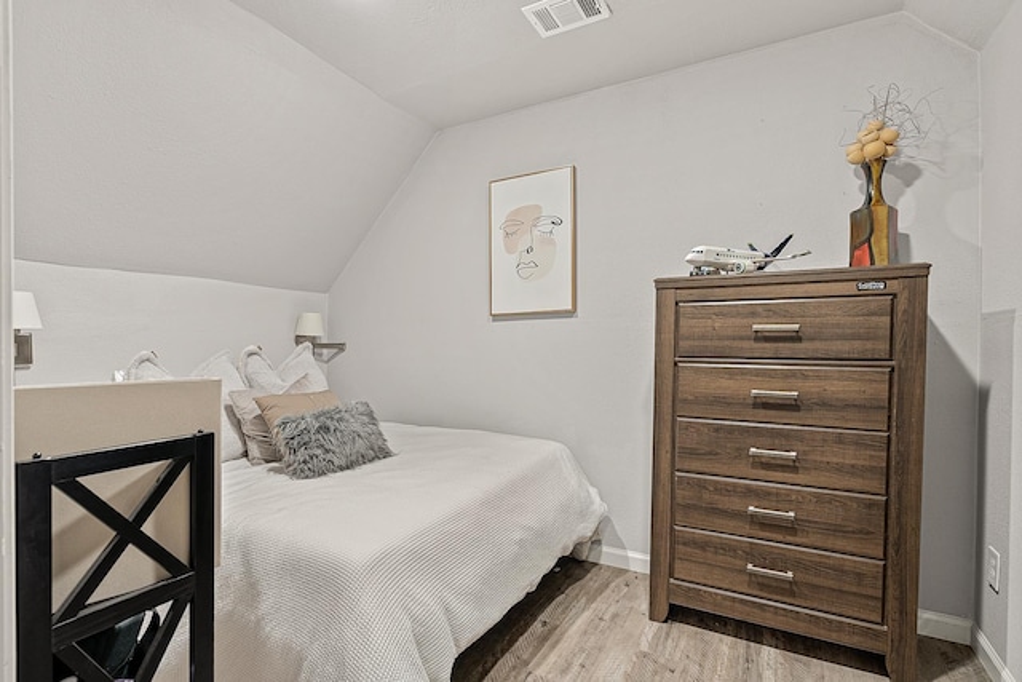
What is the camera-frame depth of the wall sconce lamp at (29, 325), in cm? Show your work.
Opposite edges: (26, 291), (28, 368)
Real size across the view: about 29.8 cm
Size in pixels = sqrt((28 - 26)^2 + (368 - 291)^2) = 77 px
Focal length: about 530 px
Distance = focal length * real size / size in pixels = 530 * 29.8 / 77 = 205.1 cm
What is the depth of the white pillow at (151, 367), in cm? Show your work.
Opposite edges: (124, 379), (172, 376)
Real size across the view: about 22.1 cm
Size in pixels = sqrt((172 - 124)^2 + (379 - 376)^2) = 48 px
Distance = focal length * real size / size in pixels = 530 * 22.1 / 48 = 244.0 cm
